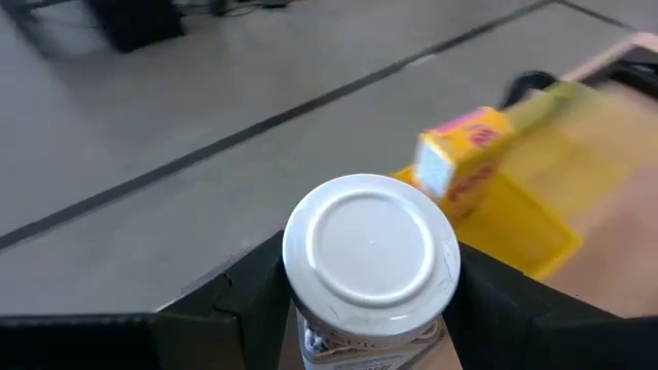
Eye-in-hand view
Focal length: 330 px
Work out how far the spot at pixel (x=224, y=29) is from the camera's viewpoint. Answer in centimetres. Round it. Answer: 232 cm
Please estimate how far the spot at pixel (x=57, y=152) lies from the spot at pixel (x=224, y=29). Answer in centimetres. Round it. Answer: 131 cm
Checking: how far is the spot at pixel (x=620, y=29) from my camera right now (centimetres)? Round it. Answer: 215 cm
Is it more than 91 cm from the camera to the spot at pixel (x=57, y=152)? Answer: yes
